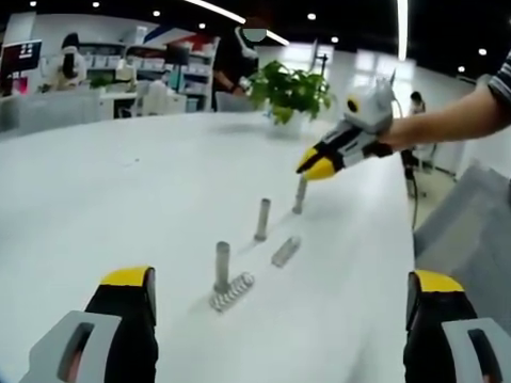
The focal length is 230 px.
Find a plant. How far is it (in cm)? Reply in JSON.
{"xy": [291, 90], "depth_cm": 90.9}
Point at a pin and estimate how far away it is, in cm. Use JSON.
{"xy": [260, 236], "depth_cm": 28.5}
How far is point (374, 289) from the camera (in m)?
0.22
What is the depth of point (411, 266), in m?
0.27
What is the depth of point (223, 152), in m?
0.64
